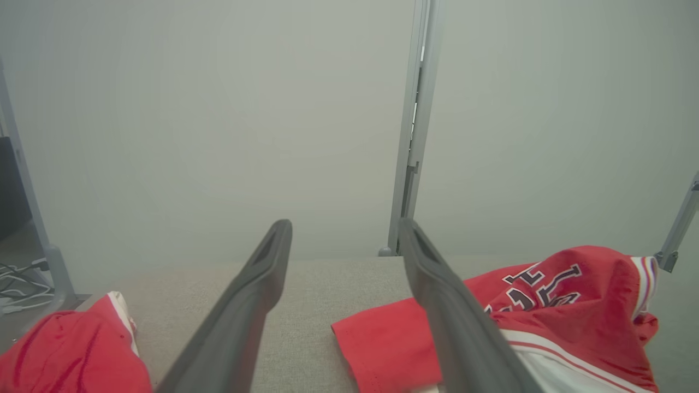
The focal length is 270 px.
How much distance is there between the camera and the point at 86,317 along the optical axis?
0.793 feet

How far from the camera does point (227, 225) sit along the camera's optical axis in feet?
2.357

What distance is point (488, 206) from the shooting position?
0.789 metres

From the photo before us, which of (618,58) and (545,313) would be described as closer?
(545,313)

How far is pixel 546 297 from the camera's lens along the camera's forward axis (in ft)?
0.886

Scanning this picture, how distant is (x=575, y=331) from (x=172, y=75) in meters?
0.806

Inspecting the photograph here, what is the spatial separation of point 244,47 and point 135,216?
510 millimetres

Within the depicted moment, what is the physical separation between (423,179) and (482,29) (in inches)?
15.76

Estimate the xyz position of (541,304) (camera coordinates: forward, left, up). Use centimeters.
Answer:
(26.9, -19.8, -11.7)

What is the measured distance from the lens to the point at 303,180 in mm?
707

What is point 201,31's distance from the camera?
578mm

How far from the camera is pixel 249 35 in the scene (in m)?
0.593

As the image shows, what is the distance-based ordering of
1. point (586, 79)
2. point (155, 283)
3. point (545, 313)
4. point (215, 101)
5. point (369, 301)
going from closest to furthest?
point (545, 313) < point (369, 301) < point (155, 283) < point (215, 101) < point (586, 79)

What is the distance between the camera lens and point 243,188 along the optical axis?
2.276 ft

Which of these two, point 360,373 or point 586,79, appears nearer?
point 360,373

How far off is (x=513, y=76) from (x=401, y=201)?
437mm

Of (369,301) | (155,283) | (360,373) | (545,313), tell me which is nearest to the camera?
(360,373)

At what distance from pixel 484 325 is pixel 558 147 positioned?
0.904 meters

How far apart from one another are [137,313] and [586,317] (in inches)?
19.31

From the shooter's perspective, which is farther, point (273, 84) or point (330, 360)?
point (273, 84)

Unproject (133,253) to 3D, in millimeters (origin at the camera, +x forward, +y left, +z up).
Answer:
(713, 578, -171)

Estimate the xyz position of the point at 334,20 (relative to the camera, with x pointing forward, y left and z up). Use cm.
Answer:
(60.5, 3.1, 38.6)

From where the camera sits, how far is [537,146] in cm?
74.6
